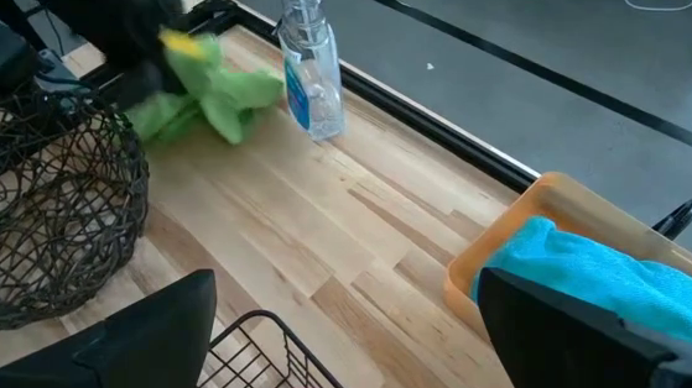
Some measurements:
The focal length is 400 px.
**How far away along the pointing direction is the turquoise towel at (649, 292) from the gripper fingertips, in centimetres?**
Around 19.3 cm

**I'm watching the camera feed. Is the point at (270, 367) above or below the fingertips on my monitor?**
Below

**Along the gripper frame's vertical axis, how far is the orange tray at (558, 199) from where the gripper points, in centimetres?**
Down 7.8 cm

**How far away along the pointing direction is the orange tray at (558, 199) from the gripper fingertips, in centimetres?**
Around 31.5 cm

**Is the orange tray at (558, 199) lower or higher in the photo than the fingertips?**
Higher

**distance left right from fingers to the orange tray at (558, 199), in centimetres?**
Right 24.9 cm

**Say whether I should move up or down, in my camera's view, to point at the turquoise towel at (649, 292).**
Down

